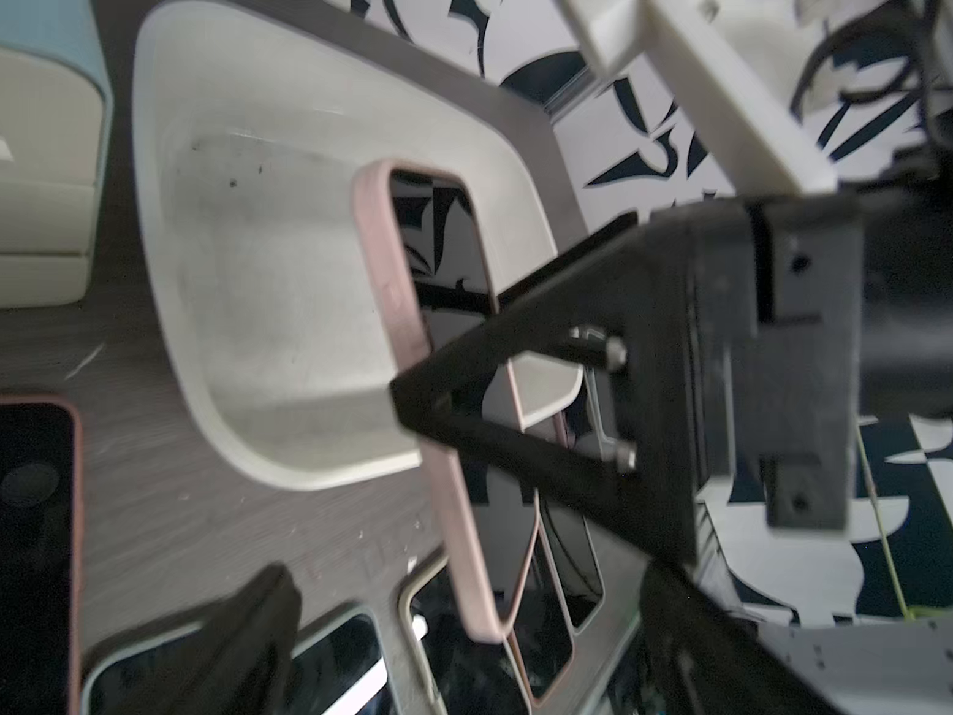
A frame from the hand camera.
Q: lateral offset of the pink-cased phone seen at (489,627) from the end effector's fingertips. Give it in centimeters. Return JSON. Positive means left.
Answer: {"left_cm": -0.9}
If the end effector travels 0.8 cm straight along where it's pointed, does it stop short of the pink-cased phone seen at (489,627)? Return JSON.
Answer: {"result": true}
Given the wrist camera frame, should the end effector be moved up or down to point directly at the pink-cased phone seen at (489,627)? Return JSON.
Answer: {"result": "down"}
